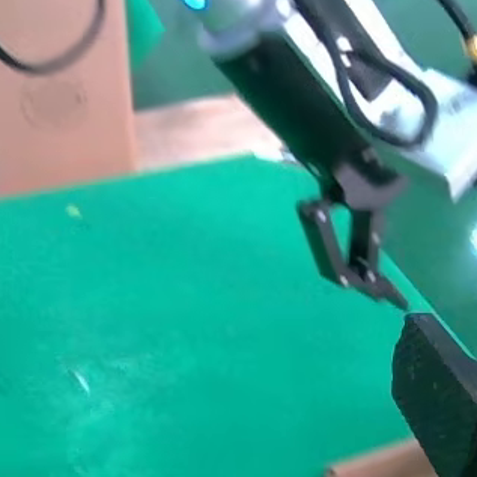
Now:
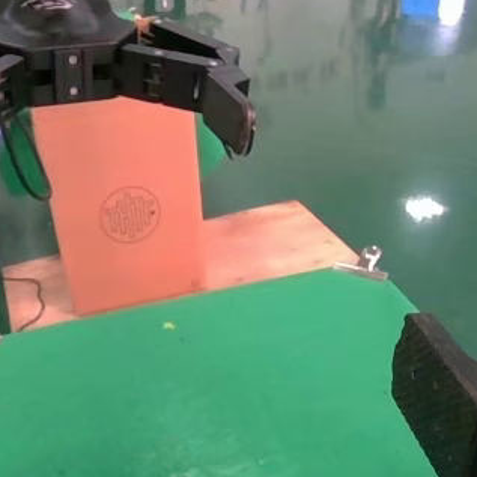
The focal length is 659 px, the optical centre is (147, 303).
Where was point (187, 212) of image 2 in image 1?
[116, 102]
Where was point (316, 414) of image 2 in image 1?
[223, 304]
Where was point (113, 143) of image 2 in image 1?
[33, 18]
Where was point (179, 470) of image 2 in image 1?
[73, 360]
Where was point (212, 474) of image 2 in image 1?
[108, 365]
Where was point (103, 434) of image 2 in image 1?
out of view
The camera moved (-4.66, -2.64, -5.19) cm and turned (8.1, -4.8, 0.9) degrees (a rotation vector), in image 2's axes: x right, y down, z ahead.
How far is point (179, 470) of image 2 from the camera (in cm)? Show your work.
Same point in image 1: (73, 360)
Lens distortion: small
Without the rotation = (73, 360) rotated by (-8.1, 4.8, -0.9) degrees = (129, 456)
Disparity in x = 129 - 179 = -50 px
Pixels from centre = 129 - 147 = -18 px
Depth = (focal length * move right - pixels from centre * move ahead) / disparity = (659 * (-4.66) - (-18) * (-5.19)) / (-50) = (-3070.94 - 93.42) / (-50) = -3164.36 / (-50) = 63.3 cm
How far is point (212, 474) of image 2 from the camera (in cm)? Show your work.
Same point in image 1: (108, 365)
Lens distortion: small
Without the rotation = (108, 365) rotated by (-8.1, 4.8, -0.9) degrees = (165, 461)
Disparity in x = 165 - 212 = -47 px
Pixels from centre = 165 - 147 = 18 px
Depth = (focal length * move right - pixels from centre * move ahead) / disparity = (659 * (-4.66) - 18 * (-5.19)) / (-47) = (-3070.94 - (-93.42)) / (-47) = -2977.52 / (-47) = 63.4 cm
